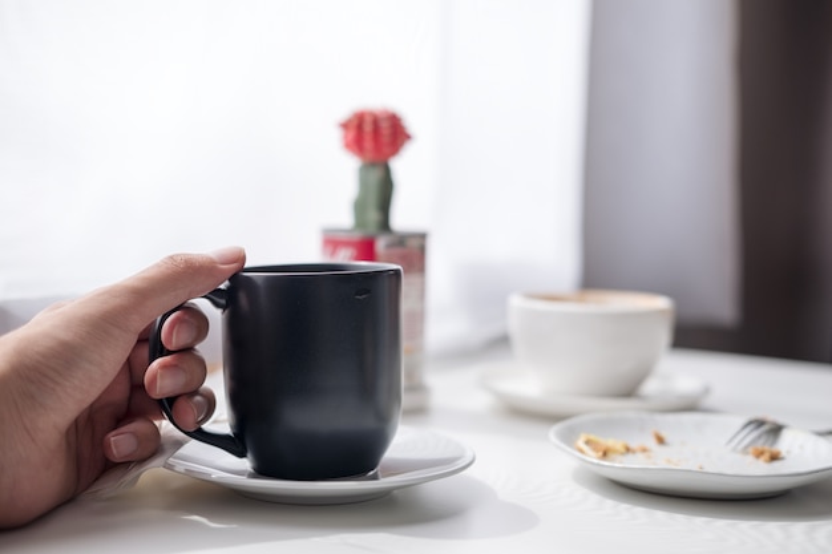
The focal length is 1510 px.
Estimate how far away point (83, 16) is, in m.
0.881
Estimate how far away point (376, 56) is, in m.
1.163
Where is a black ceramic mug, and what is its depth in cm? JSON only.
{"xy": [307, 368], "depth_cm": 69.3}
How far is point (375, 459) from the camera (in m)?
0.717
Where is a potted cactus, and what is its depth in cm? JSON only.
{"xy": [379, 231], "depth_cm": 96.2}
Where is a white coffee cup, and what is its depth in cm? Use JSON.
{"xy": [590, 338], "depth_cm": 96.0}
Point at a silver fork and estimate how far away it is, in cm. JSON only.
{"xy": [755, 433], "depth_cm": 83.8}
